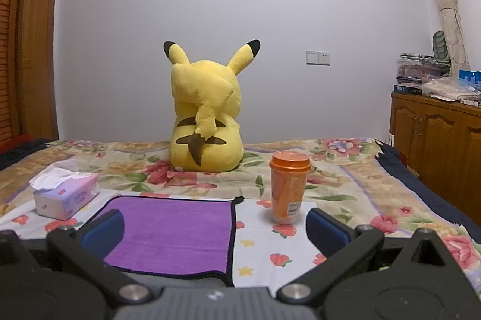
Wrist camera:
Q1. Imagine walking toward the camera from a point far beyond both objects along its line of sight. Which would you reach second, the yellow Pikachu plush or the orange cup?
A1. the orange cup

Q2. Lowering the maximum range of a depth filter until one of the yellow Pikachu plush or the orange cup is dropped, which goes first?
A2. the yellow Pikachu plush

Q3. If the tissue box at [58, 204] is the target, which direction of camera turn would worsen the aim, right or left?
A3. right

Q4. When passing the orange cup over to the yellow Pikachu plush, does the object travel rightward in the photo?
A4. no

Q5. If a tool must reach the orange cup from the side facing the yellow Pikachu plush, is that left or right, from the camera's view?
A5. left

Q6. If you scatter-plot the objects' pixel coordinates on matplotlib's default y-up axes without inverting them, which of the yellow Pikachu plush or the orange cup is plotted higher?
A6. the orange cup

